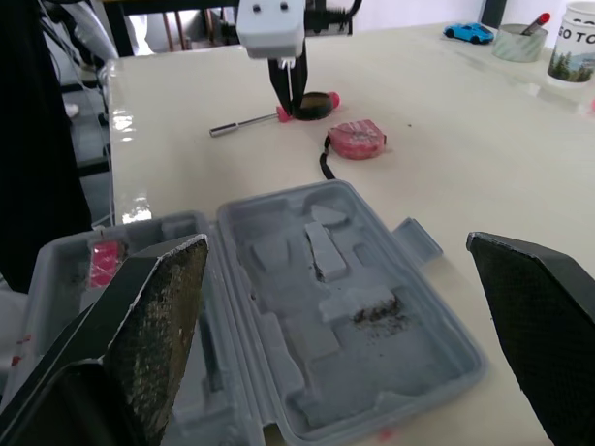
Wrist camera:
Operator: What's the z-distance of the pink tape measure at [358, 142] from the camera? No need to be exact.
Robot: The pink tape measure at [358, 142] sits about 41 centimeters away.
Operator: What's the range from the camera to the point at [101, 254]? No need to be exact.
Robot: The point at [101, 254] sits about 28 centimeters away.
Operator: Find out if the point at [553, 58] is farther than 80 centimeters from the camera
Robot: no
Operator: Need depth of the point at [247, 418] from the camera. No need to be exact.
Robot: About 19 centimeters.
